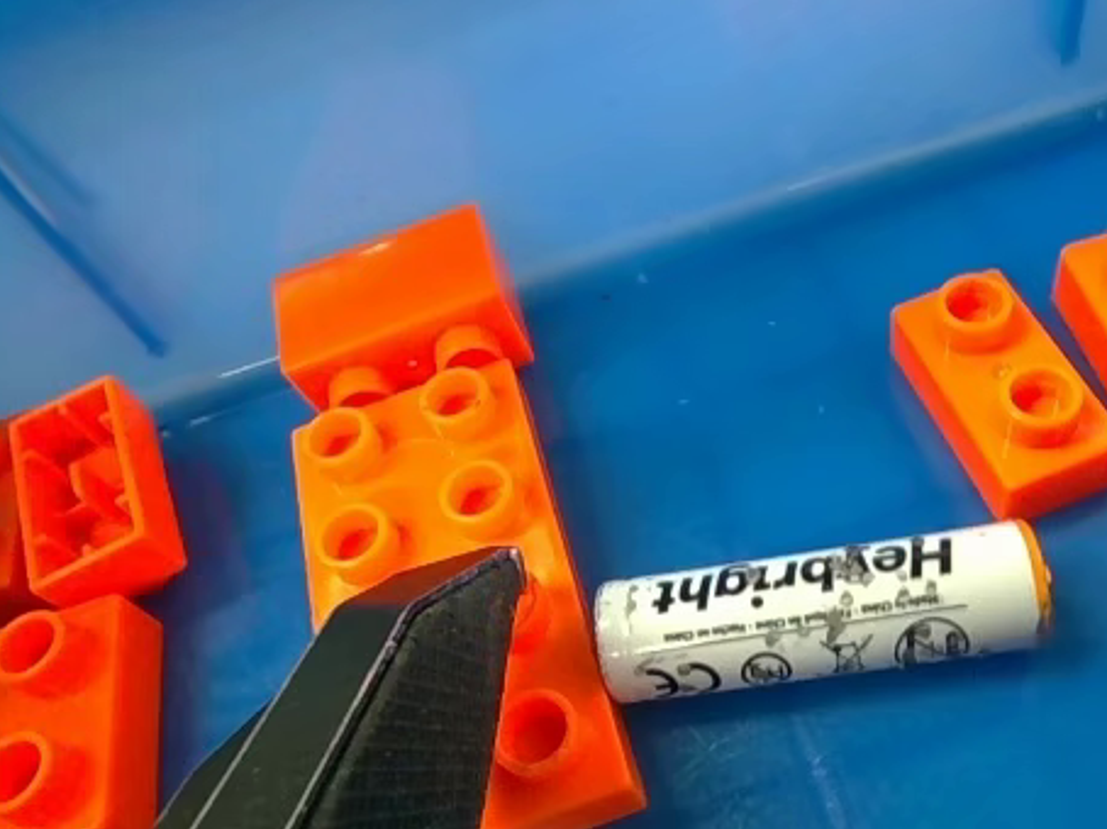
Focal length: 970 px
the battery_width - 15 millimeters
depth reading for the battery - 114 millimeters
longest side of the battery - 53 millimeters
